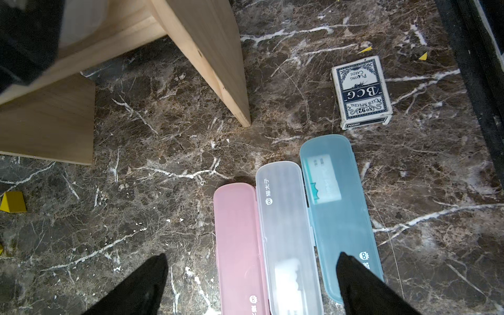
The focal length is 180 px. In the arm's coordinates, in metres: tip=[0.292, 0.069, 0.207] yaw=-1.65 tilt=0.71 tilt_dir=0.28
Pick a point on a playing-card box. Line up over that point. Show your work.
Playing-card box: at (359, 91)
Spot straight below the gripper: (285, 221)
Error right in the picture ≈ 0.115 m
Error up in the picture ≈ 0.181 m
Picture right, in the arm's axes = (cos(yaw), sin(yaw)) = (cos(-1.65), sin(-1.65)) = (-0.079, -0.997)
Picture up, in the arm's axes = (-sin(yaw), cos(yaw)) = (0.997, -0.079)
Move = error right × picture right + error up × picture up = 0.115 × (-0.079, -0.997) + 0.181 × (0.997, -0.079) = (0.171, -0.129) m
New position = tip + move = (0.292, 0.069) + (0.171, -0.129) = (0.463, -0.060) m
Distance to move = √(0.171² + (-0.129)²) = 0.214 m
Lined up already (within 0.02 m)? 0.214 ≥ 0.02, so no
